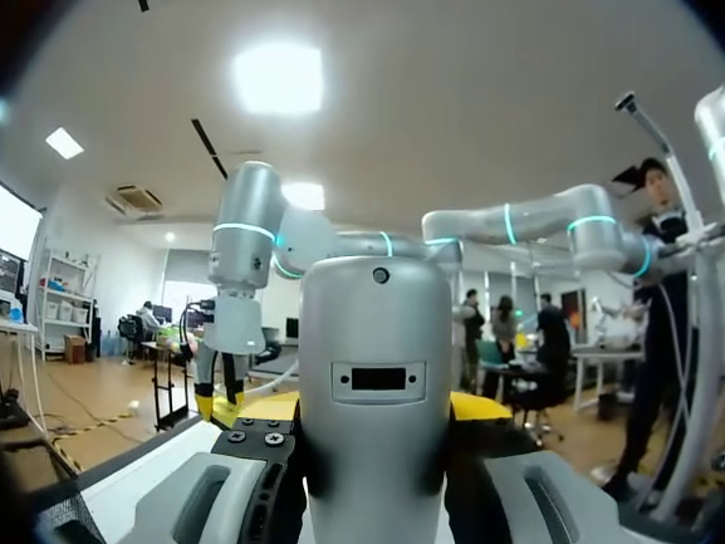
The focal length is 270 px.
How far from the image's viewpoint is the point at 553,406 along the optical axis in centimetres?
168.8

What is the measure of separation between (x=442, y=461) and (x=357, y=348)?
0.169 feet

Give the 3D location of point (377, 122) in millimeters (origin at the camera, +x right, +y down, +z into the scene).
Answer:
(110, -1266, 1996)

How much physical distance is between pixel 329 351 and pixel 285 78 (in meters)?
1.978

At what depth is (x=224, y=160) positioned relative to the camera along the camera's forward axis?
2411 mm

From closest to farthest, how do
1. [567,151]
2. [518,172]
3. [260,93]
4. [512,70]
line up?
[512,70] → [260,93] → [567,151] → [518,172]

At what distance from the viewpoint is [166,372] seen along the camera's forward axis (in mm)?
3177

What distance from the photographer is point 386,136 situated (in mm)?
2160

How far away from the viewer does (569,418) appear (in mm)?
1883

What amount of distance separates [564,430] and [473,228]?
2.564 meters

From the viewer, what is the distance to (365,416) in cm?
6.6

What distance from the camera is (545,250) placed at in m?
4.066

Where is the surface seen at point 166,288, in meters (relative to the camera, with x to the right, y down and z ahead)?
(-4.100, 0.297, 4.448)

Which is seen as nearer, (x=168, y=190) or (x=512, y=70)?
(x=512, y=70)

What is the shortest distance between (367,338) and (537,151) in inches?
110.36

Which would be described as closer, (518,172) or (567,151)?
(567,151)

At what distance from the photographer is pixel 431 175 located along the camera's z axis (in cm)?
268.6

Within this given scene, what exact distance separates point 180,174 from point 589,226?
11.801 feet

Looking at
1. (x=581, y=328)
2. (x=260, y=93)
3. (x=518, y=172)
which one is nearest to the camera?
(x=260, y=93)

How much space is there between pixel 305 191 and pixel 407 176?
48.45 inches

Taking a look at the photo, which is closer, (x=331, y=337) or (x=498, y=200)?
(x=331, y=337)

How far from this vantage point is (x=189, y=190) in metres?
2.914

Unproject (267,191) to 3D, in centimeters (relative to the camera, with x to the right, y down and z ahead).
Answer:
(-14.3, -12.0, 36.8)
